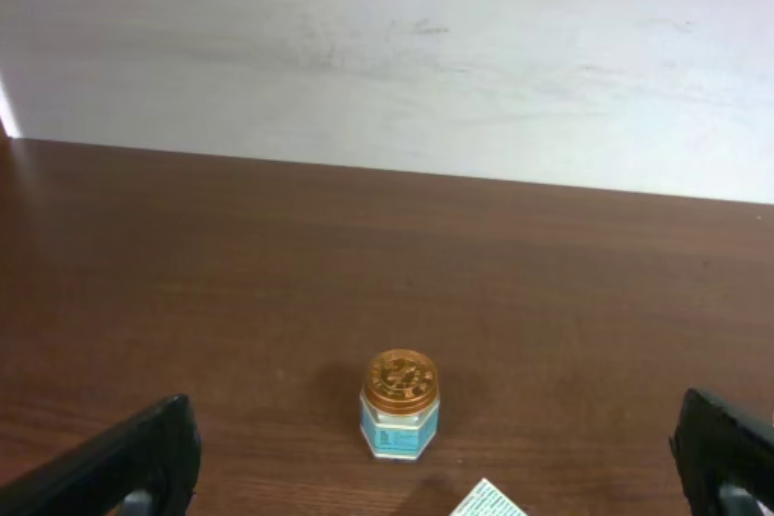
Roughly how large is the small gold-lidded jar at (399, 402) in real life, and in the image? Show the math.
Physical size ≈ 6.0 cm
Endpoints: (399, 349), (399, 459)
Size in pixels = 459 − 349 = 110 px
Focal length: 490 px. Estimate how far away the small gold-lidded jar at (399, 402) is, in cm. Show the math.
Distance from the camera = focal length × physical size ÷ size in pixels = 490 × 6.0 ÷ 110 = 26.7 cm
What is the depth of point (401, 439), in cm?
26.5
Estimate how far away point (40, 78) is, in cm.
59.0
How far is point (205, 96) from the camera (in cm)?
59.6
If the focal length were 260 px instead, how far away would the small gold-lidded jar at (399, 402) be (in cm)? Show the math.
Distance from the camera = focal length × physical size ÷ size in pixels = 260 × 6.0 ÷ 110 = 14.2 cm
